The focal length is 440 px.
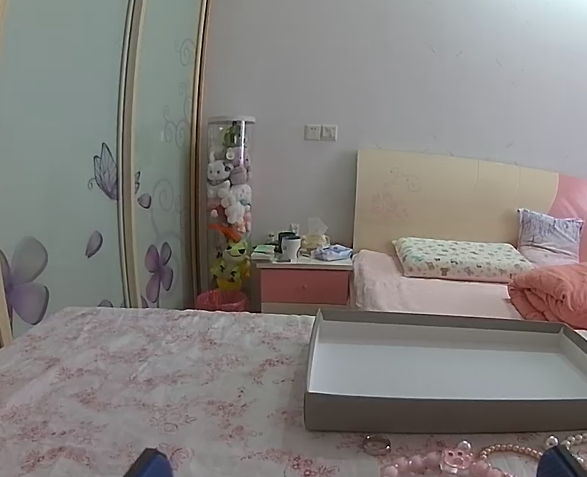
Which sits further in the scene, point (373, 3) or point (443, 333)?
point (373, 3)

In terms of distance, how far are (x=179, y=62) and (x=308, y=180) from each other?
962mm

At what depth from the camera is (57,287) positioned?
118.9 centimetres

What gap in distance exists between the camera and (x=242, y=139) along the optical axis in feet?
7.40

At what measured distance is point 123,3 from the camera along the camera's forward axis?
1427mm

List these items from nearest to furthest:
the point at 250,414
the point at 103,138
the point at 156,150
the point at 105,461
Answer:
the point at 105,461
the point at 250,414
the point at 103,138
the point at 156,150

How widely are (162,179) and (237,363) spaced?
169.4 cm

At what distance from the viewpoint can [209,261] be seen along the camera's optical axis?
7.701 ft

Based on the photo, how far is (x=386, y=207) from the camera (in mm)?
2352

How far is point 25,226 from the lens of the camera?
103.6 cm

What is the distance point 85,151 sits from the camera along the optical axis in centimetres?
134.1

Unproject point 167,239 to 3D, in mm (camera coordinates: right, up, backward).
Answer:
(-612, 12, -2093)

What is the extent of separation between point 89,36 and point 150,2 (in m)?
0.48

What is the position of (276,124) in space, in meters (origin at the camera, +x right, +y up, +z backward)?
(-0.104, 0.637, -2.412)

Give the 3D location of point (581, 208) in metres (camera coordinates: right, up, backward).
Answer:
(1.686, 0.257, -2.232)

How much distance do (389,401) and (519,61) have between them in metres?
2.58

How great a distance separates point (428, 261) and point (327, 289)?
51.6 cm

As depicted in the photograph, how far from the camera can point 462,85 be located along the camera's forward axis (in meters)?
2.29

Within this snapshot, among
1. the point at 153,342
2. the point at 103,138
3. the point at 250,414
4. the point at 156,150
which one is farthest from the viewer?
the point at 156,150

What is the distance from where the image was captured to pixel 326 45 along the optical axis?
7.626 ft

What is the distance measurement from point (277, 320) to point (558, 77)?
100.14 inches

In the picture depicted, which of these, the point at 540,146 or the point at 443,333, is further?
the point at 540,146

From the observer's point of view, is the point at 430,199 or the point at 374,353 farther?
the point at 430,199
